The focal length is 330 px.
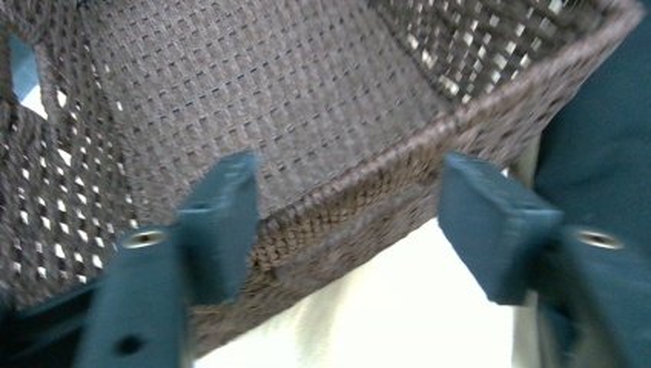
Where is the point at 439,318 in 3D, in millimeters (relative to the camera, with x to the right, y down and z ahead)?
(69, 81, 200)

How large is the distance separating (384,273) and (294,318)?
64 mm

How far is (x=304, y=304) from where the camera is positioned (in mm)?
210

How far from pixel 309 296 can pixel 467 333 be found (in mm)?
97

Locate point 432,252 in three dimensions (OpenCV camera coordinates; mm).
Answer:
(69, 44, 216)

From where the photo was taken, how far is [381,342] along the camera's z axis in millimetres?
198

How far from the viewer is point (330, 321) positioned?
0.673 feet

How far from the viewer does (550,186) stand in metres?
0.21

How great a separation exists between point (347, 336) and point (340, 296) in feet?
0.08

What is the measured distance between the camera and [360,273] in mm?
215

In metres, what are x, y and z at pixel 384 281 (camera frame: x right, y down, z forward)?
(0.037, 0.062, 0.212)

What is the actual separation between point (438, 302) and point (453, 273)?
2.1 centimetres

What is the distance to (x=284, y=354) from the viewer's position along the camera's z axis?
20.0 centimetres

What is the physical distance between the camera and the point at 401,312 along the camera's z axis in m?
0.20

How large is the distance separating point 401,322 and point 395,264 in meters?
0.04

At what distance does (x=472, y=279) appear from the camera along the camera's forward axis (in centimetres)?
20.6

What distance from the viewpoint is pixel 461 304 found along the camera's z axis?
0.20 metres
